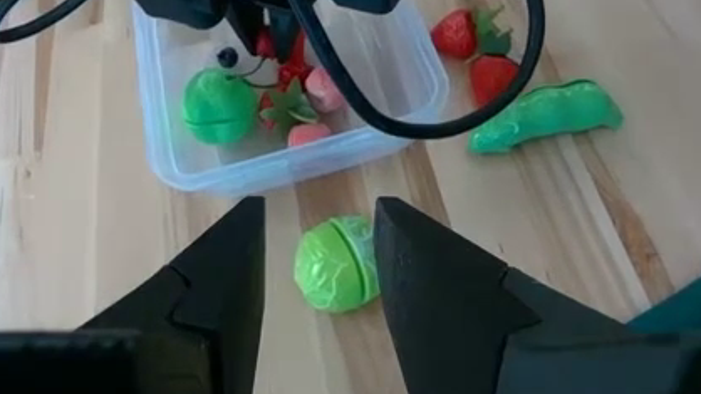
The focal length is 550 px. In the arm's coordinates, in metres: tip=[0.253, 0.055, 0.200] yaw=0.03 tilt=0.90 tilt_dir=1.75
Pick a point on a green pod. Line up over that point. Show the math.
Green pod: pixel (572, 108)
Spot straight below the gripper: (375, 370)
Gap right in the picture ≈ 0.129 m
Gap up in the picture ≈ 0.138 m
Picture right, in the arm's axes = (cos(yaw), sin(yaw)) = (cos(0.03), sin(0.03)) = (1.000, 0.030)
Picture up, in the arm's axes = (-sin(yaw), cos(yaw)) = (-0.030, 1.000)
Move = gap right × picture right + gap up × picture up = 0.129 × (1.000, 0.030) + 0.138 × (-0.030, 1.000) = (0.125, 0.142) m
Target = tip + move = (0.253, 0.055) + (0.125, 0.142) = (0.378, 0.197) m
Length of the move = √(0.125² + 0.142²) = 0.189 m
Lined up before the move (within 0.02 m)? 0.189 ≥ 0.02, so no
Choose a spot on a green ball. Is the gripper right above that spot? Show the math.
Green ball: pixel (218, 94)
Spot straight below the gripper: (375, 370)
Gap right in the picture ≈ -0.084 m
Gap up in the picture ≈ 0.161 m
Picture right, in the arm's axes = (cos(yaw), sin(yaw)) = (cos(0.03), sin(0.03)) = (1.000, 0.030)
Picture up, in the arm's axes = (-sin(yaw), cos(yaw)) = (-0.030, 1.000)
Move = gap right × picture right + gap up × picture up = -0.084 × (1.000, 0.030) + 0.161 × (-0.030, 1.000) = (-0.089, 0.158) m
Target = tip + move = (0.253, 0.055) + (-0.089, 0.158) = (0.164, 0.213) m
Length of the move = √((-0.089)² + 0.158²) = 0.181 m
Lined up (within 0.02 m)? 0.181 ≥ 0.02, so no
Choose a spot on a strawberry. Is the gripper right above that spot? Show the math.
Strawberry: pixel (495, 67)
Spot straight below the gripper: (375, 370)
Gap right in the picture ≈ 0.091 m
Gap up in the picture ≈ 0.172 m
Picture right, in the arm's axes = (cos(yaw), sin(yaw)) = (cos(0.03), sin(0.03)) = (1.000, 0.030)
Picture up, in the arm's axes = (-sin(yaw), cos(yaw)) = (-0.030, 1.000)
Move = gap right × picture right + gap up × picture up = 0.091 × (1.000, 0.030) + 0.172 × (-0.030, 1.000) = (0.086, 0.175) m
Target = tip + move = (0.253, 0.055) + (0.086, 0.175) = (0.339, 0.230) m
Length of the move = √(0.086² + 0.175²) = 0.195 m
Lined up (within 0.02 m)? 0.195 ≥ 0.02, so no
